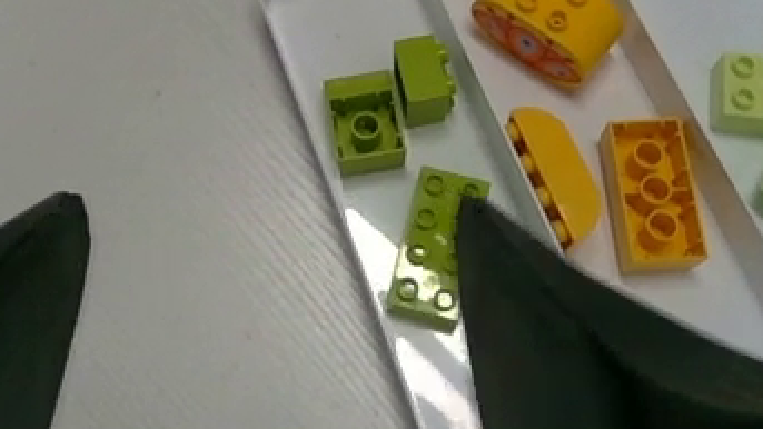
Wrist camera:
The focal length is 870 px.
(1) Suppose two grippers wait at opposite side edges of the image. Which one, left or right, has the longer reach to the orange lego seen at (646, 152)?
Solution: left
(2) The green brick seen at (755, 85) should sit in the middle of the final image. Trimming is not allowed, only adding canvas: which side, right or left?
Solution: right
